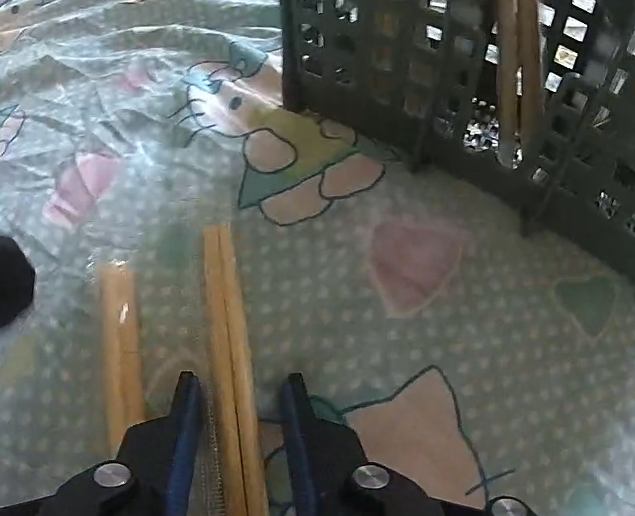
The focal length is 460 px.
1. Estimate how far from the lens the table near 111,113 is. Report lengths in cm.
18.0 centimeters
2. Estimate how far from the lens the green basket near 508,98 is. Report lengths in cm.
13.3 centimeters
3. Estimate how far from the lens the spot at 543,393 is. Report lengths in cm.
12.2 centimeters
